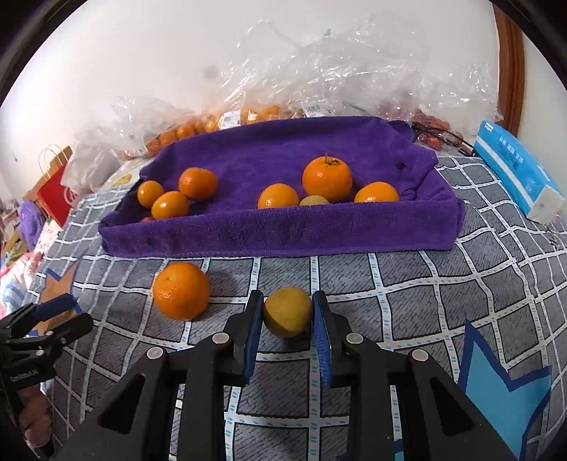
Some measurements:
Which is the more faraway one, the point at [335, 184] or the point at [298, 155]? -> the point at [298, 155]
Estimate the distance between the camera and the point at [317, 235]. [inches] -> 5.8 in
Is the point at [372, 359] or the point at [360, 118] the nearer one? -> the point at [372, 359]
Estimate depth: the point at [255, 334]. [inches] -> 3.4 in
